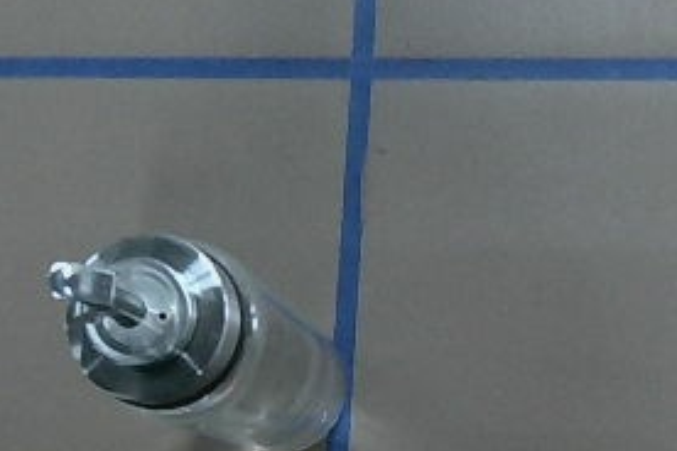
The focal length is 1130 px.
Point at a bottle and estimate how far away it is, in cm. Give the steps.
Location: (177, 332)
Edges: (161, 417), (231, 258)
Apparent span = √((231 - 161)² + (417 - 258)²) = 174 px
Actual span ≈ 5.4 cm
Distance = focal length · actual span / apparent span = 1130 · 5.4 / 174 = 35.1 cm
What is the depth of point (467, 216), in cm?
49.9
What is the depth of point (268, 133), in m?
0.51
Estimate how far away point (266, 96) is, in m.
0.52
